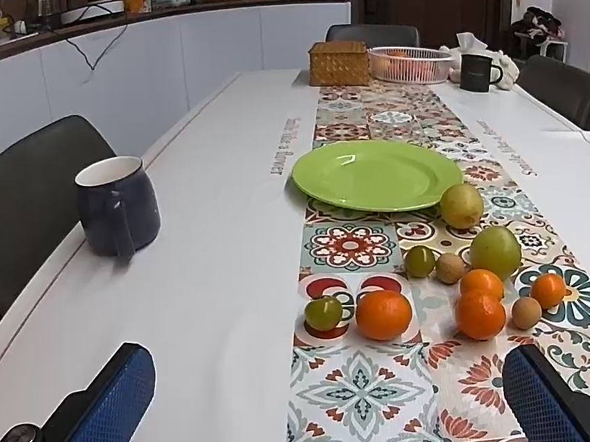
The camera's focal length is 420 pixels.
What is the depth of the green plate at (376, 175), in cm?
54.2
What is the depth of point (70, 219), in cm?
51.9
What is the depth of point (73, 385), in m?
0.268
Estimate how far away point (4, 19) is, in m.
1.039
